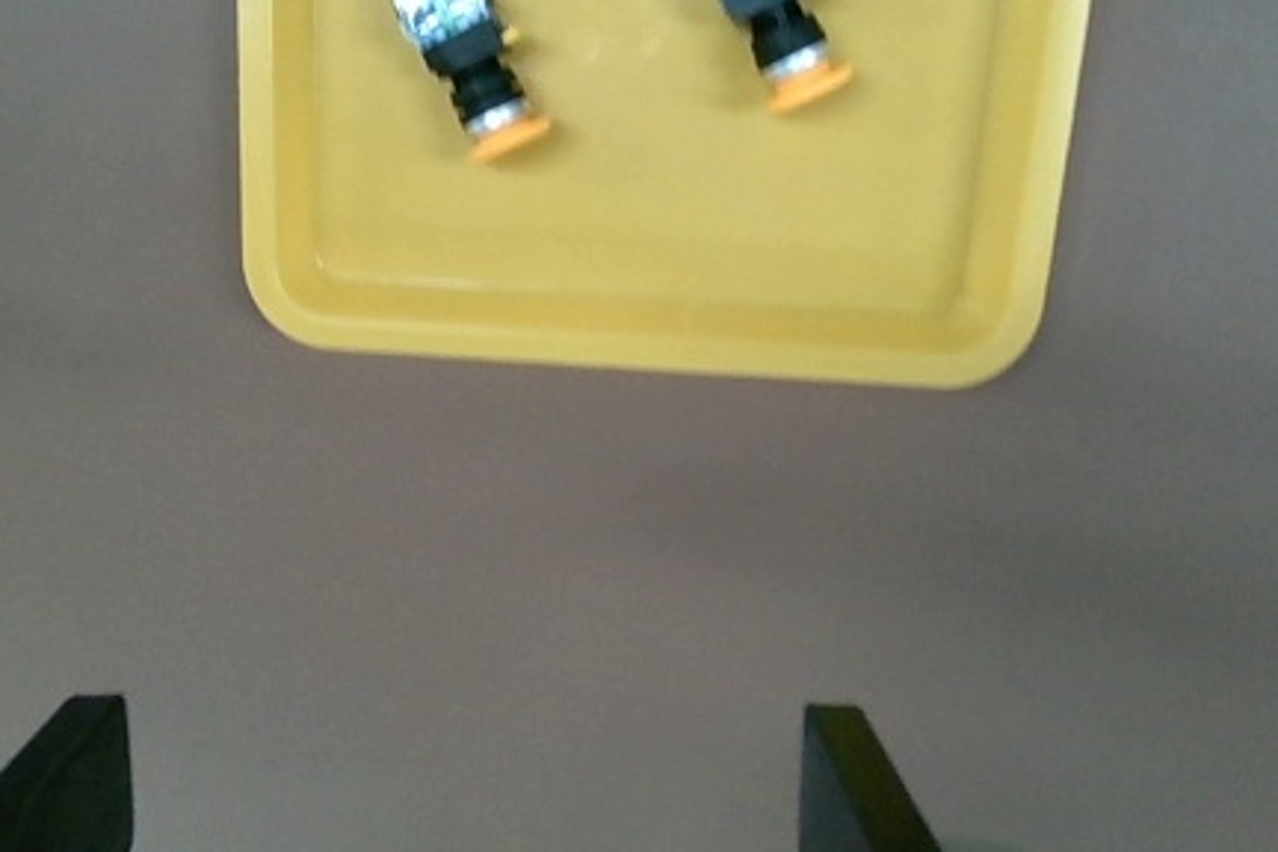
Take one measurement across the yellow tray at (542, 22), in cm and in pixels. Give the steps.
True span ≈ 33.8 cm
Endpoints: (239, 11), (1082, 43)
Span in pixels = √((1082 − 239)² + (43 − 11)²) = 844 px
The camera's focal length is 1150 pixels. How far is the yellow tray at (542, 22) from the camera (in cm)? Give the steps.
Distance = focal length × true span ÷ span in pixels = 1150 × 33.8 ÷ 844 = 46.1 cm
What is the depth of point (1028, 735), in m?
0.543
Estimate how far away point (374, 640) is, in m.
0.553
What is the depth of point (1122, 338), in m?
0.497
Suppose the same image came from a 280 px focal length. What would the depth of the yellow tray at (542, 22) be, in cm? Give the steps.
Distance = focal length × true span ÷ span in pixels = 280 × 33.8 ÷ 844 = 11.2 cm
